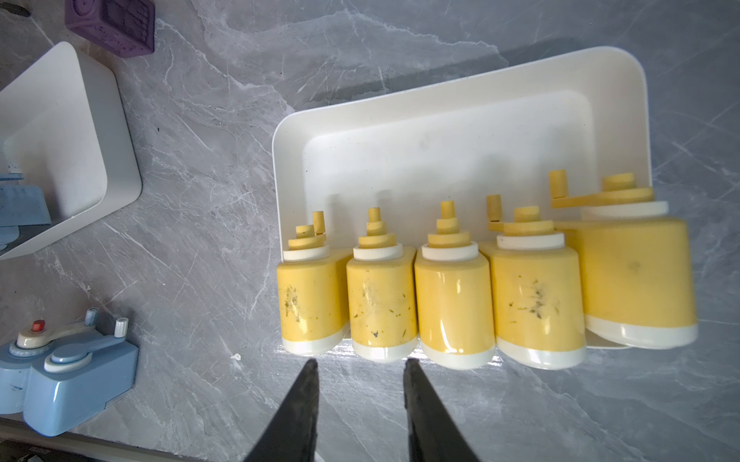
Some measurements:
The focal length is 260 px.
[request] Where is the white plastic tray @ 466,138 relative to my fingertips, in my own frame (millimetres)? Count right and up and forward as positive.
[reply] [90, 50, 174]
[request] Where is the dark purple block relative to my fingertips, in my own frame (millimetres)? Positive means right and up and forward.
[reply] [-275, 147, 281]
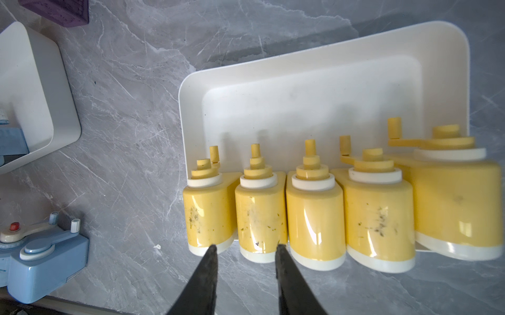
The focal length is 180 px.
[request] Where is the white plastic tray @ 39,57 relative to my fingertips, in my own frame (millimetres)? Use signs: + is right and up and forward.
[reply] [-338, 91, 254]
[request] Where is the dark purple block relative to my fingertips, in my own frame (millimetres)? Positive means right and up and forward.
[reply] [-276, 148, 265]
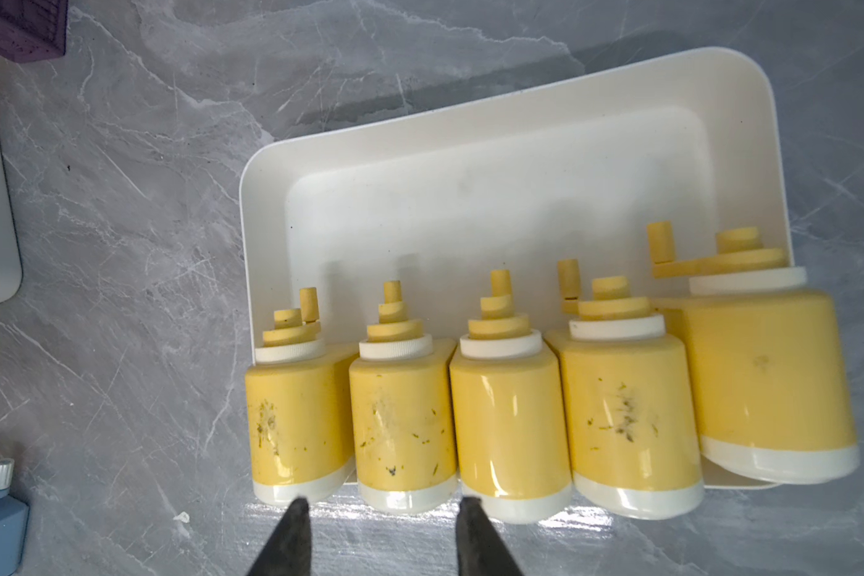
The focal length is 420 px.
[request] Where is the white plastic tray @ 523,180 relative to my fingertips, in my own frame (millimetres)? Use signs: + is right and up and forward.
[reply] [80, 29, 185]
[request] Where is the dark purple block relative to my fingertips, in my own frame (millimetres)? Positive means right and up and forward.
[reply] [-285, 125, 293]
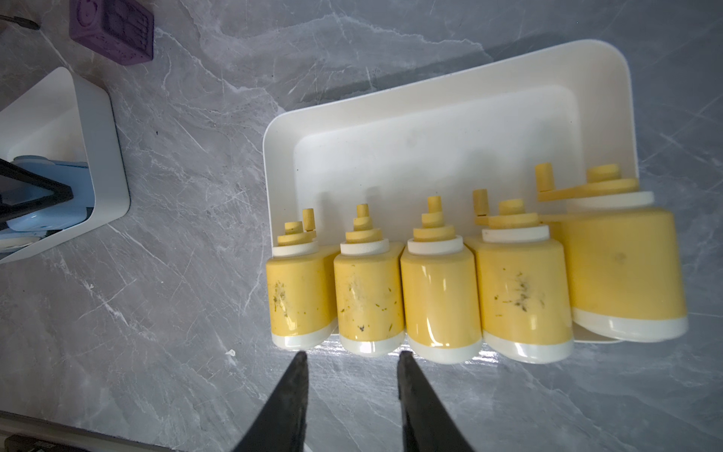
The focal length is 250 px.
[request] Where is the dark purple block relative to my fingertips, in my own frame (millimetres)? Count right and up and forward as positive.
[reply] [-279, 145, 285]
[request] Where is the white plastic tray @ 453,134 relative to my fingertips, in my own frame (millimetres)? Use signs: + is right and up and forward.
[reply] [86, 51, 172]
